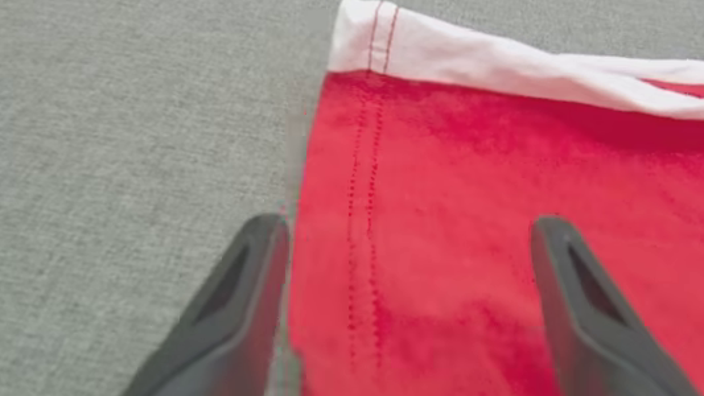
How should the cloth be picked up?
Pinch a fold of it gently between the fingers and lift slowly so it doesn't slip or bunch up.

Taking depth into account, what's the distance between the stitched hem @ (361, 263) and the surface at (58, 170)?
0.085 m

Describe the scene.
A piece of red fabric with a white band along its far edge lies on a grey textured surface. Two lines of stitching run down its left side. Two dark gripper fingers reach in from the bottom of the view.

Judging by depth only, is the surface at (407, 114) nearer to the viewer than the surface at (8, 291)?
no

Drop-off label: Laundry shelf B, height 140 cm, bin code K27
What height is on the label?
140 cm

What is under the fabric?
The red and white fabric is lying on a grey textured surface.

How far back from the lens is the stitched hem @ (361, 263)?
0.163 m

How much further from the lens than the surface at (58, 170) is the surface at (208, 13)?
0.063 m

